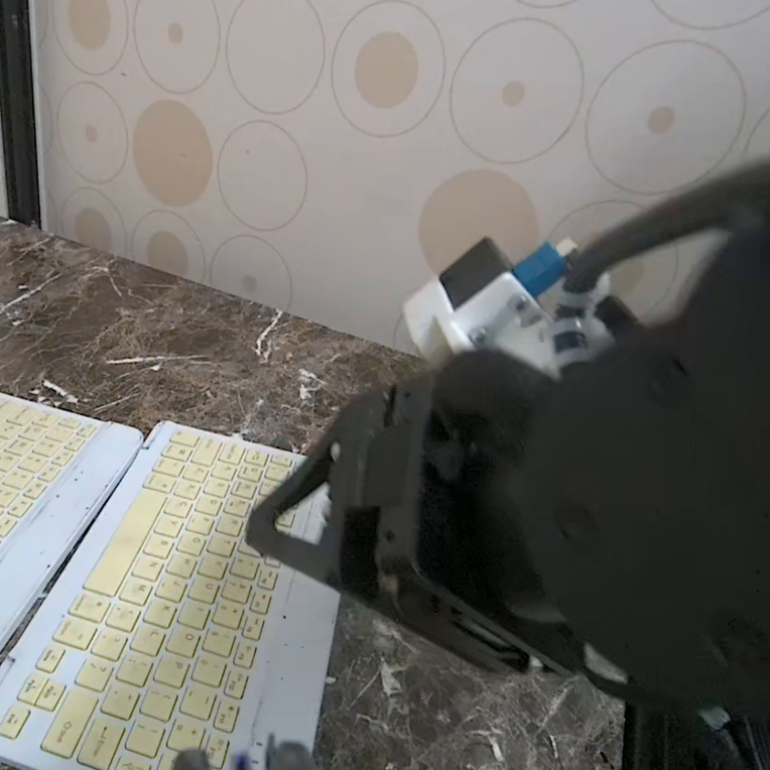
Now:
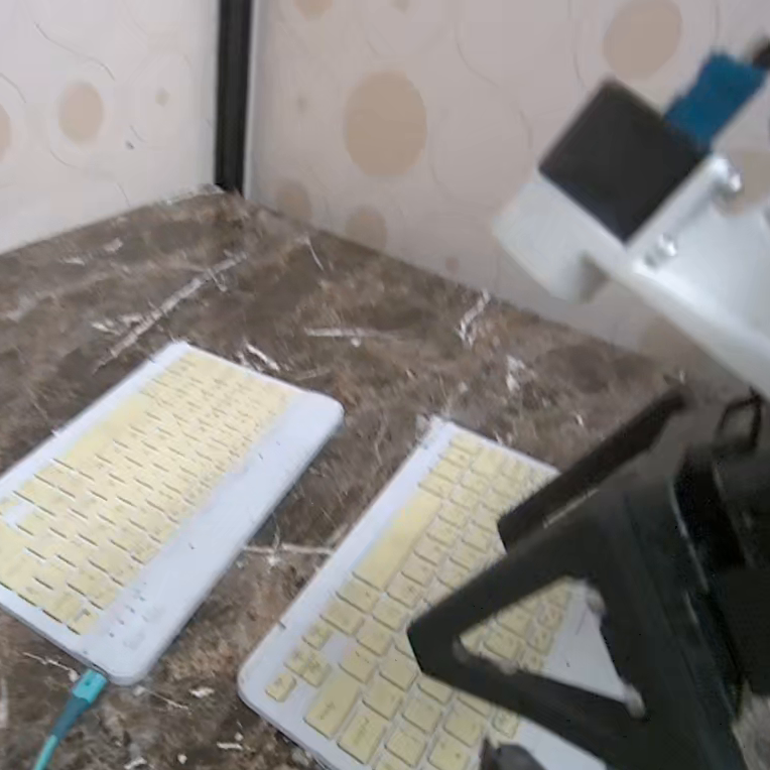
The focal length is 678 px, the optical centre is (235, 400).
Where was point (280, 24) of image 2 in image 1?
[60, 54]
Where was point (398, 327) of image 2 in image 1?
[197, 348]
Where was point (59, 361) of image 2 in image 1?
out of view
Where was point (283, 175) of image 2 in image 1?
[80, 204]
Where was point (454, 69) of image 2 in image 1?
[230, 98]
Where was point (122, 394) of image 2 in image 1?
out of view
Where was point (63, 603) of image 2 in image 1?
out of view
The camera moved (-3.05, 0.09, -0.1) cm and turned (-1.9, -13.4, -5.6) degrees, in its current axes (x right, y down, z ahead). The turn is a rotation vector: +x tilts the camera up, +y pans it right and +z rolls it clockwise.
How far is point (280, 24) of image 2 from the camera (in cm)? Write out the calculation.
Match in image 1: (60, 54)
Lens distortion: small, but non-square pixels can throw off triangulation
Depth ~ 77.9 cm
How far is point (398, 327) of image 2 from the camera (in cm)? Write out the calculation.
Match in image 1: (197, 348)
Lens distortion: small
Corrected for the turn = (197, 348) rotated by (1.9, 13.4, 5.6) degrees = (363, 329)
Parallax in x = 363 - 398 = -35 px
Pixels from centre = 363 - 235 = 128 px
Depth = (focal length * move right - pixels from centre * move ahead) / parallax = (678 * (-3.05) - 128 * (-0.1)) / (-35) = (-2067.9 - (-12.8)) / (-35) = -2055.1 / (-35) = 58.7 cm
